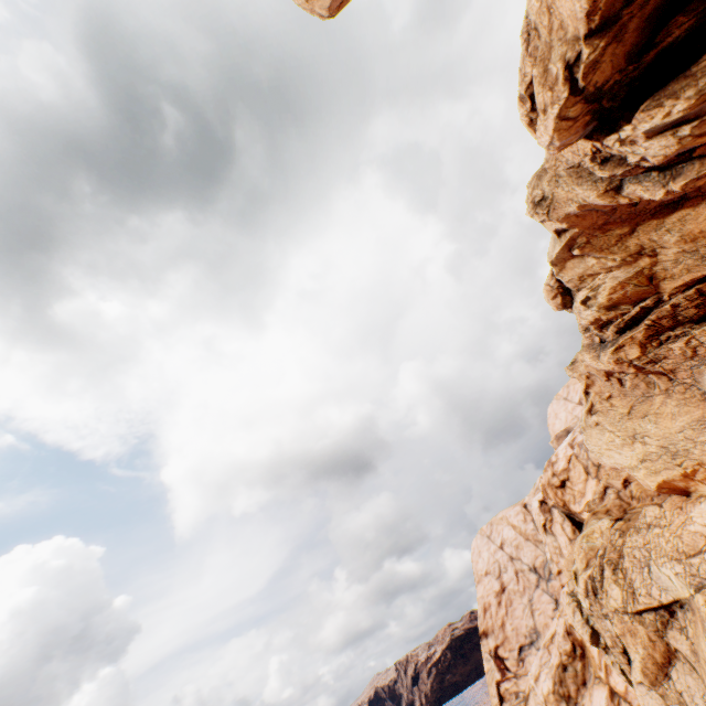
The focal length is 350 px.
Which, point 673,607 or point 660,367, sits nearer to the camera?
point 660,367

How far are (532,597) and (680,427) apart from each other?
202ft

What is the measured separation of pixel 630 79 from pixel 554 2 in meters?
3.70

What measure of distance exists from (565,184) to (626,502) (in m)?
41.3

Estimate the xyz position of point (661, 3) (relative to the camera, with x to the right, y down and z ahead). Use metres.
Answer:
(9.10, -10.30, 10.41)

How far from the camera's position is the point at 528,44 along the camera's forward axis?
51.2 feet

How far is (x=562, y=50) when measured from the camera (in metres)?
12.5

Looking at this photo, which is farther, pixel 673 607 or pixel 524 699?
pixel 524 699

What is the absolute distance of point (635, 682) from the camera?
31.5 meters

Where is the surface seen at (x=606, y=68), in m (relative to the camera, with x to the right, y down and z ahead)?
(8.47, -9.50, 11.80)

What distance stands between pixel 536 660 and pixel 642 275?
5983cm

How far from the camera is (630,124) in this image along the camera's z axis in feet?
42.7

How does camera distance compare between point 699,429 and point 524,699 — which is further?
point 524,699

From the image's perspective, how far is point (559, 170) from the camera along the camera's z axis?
20.7 meters

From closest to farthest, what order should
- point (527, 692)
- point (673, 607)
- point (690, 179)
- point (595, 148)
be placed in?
point (690, 179)
point (595, 148)
point (673, 607)
point (527, 692)

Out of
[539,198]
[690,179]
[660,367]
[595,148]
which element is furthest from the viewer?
[660,367]

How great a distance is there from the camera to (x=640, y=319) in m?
27.2

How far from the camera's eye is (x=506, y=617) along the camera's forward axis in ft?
247

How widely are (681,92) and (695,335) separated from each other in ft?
66.8

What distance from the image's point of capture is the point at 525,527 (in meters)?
77.3

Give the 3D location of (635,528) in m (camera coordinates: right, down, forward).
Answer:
(29.06, 18.07, 36.25)

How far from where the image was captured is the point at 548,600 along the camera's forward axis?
228 ft

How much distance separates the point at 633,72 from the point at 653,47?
788 mm
